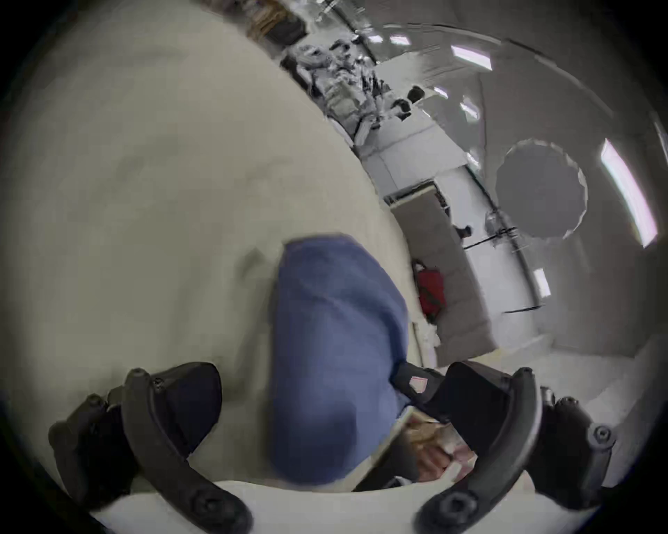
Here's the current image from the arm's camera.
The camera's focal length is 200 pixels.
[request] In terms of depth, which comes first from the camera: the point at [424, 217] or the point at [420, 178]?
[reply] The point at [424, 217]
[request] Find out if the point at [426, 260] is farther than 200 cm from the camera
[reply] No
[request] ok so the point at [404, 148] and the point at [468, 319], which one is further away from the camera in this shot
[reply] The point at [404, 148]
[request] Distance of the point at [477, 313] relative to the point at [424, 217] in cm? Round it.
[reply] 69 cm
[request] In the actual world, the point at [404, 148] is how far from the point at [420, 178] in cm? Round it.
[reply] 69 cm
